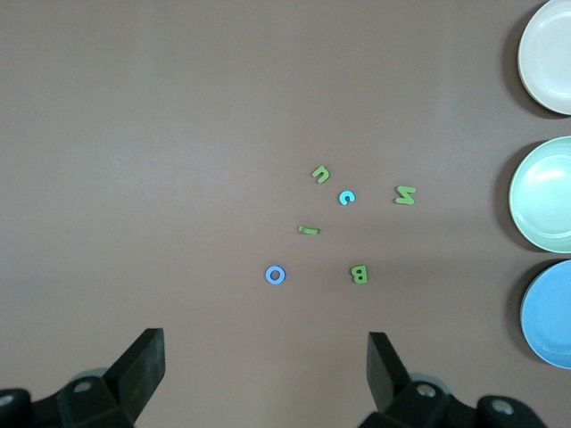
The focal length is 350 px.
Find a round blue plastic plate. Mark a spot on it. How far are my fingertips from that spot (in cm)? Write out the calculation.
Where the fingertips would meet: at (266, 348), depth ≈ 16.4 cm
Round blue plastic plate: at (546, 305), depth ≈ 61.0 cm
Forward = object depth − fingertip depth = 61.0 − 16.4 = 44.6 cm
Right of the fingertips ≈ 47.0 cm
Down from the fingertips ≈ 9.4 cm
Straight-line distance = √(forward² + right² + down²) = √(44.6² + 47.0² + 9.4²) = 65.5 cm
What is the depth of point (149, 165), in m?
0.601
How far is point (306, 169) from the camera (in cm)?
60.3
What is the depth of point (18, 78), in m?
0.591
